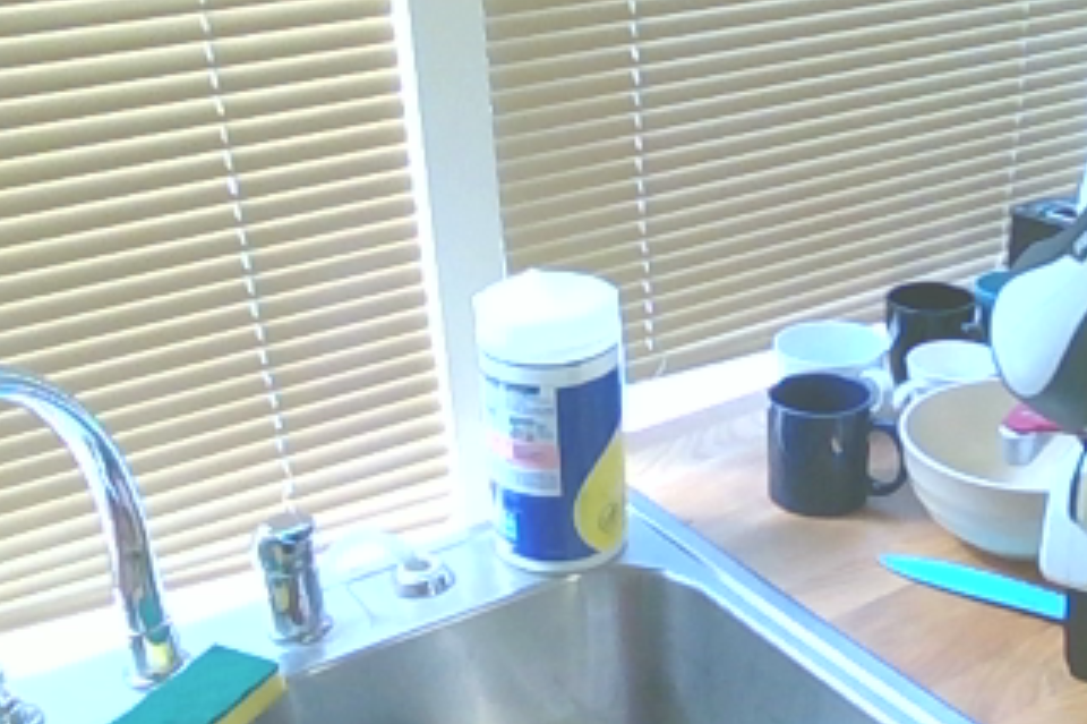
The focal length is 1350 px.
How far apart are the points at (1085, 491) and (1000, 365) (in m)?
0.119
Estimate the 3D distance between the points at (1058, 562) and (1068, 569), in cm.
0.7
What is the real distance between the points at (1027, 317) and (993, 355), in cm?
3.9
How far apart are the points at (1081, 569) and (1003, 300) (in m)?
0.186
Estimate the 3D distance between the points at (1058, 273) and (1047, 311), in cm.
1.9
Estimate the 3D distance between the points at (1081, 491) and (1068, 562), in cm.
4.5
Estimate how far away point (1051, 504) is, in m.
0.793
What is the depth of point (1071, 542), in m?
0.790
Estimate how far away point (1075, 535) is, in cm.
78.7
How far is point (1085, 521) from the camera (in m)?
0.782
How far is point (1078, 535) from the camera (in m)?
0.786
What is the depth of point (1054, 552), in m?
0.798
